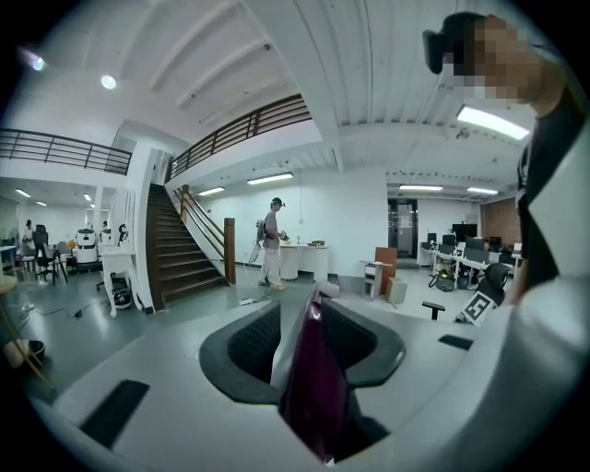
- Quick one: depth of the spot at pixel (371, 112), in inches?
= 53.2
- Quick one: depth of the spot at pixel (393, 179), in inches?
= 123.8
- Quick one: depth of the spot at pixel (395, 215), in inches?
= 177.7
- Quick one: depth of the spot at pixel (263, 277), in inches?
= 99.8
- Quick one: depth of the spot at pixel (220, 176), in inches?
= 119.6
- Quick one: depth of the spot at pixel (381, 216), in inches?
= 105.3
